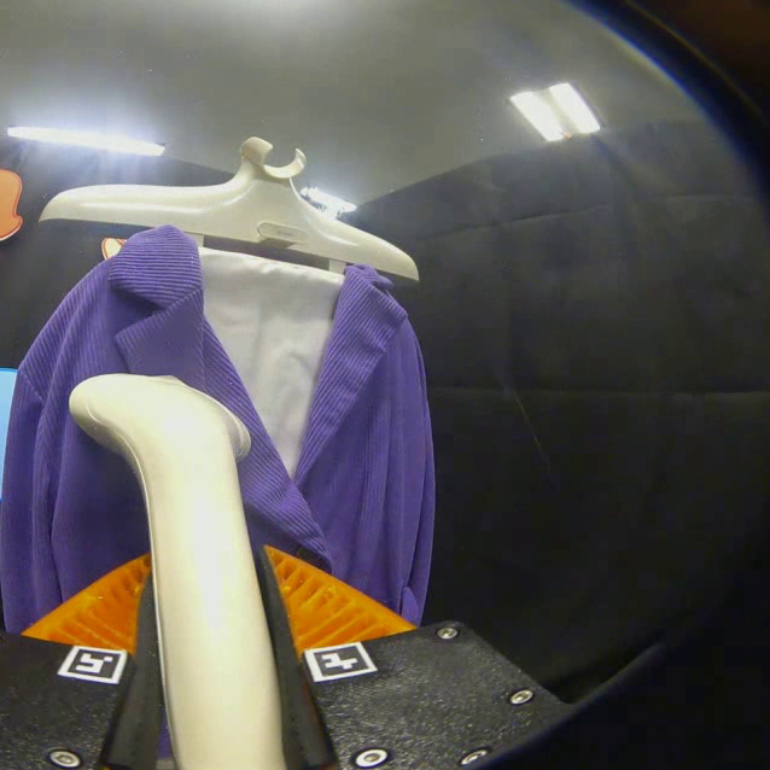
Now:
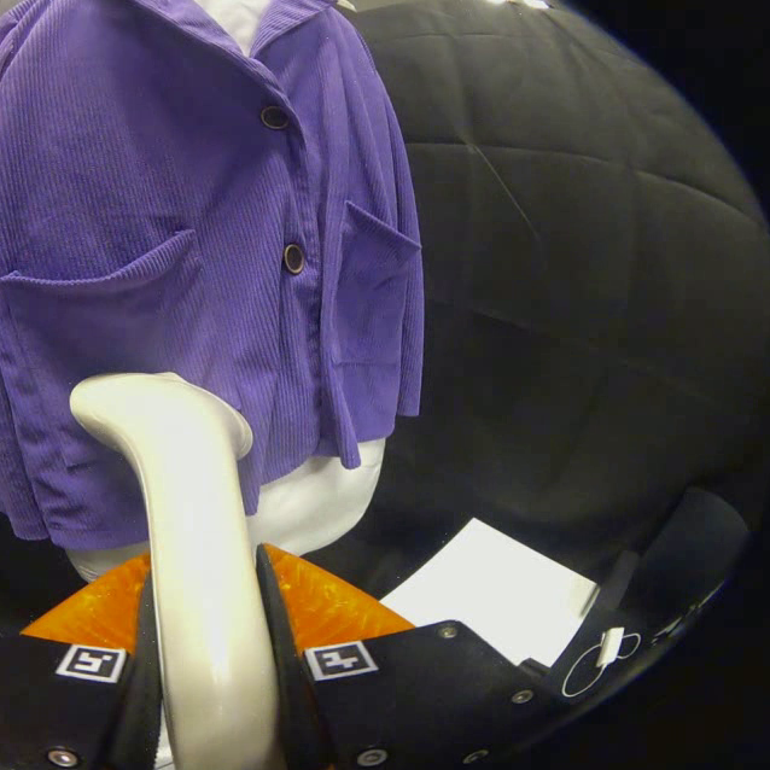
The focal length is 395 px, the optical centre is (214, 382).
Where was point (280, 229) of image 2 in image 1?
hidden
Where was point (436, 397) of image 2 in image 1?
hidden
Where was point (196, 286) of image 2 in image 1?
hidden
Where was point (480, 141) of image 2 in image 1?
[518, 383]
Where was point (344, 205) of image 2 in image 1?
hidden
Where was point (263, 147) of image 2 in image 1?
hidden
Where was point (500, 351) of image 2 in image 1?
[505, 590]
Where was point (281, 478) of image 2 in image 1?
hidden
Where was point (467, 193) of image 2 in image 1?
[497, 444]
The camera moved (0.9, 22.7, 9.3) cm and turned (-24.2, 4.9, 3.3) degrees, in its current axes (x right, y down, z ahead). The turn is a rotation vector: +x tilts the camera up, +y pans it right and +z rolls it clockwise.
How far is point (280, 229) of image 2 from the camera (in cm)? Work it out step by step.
In image 1: hidden, so can't triangulate
Depth by eye ≈ 23.2 cm
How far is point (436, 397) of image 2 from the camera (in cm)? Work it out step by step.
In image 1: hidden, so can't triangulate
Depth by eye ≈ 67.5 cm
